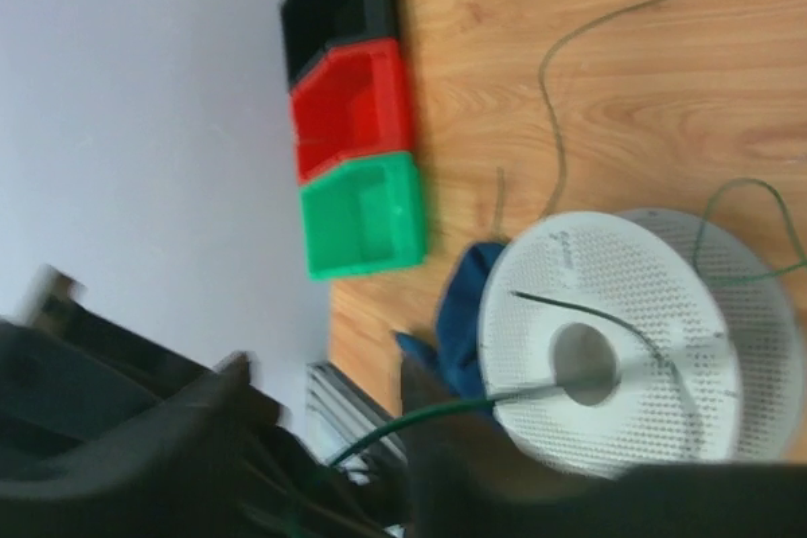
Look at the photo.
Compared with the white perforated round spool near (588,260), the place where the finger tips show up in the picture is lower.
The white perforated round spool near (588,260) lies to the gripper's right.
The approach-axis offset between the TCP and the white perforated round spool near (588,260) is 16.5 centimetres.
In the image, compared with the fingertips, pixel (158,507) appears lower.
